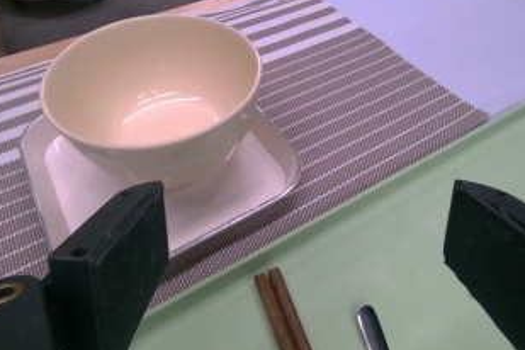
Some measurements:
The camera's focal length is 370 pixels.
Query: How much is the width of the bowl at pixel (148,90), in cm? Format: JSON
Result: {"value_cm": 12.0}
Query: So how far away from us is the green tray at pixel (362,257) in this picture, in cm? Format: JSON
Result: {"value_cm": 20.9}
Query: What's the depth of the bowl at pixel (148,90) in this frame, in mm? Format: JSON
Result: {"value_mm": 258}
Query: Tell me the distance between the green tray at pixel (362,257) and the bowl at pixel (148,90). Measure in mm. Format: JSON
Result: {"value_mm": 181}
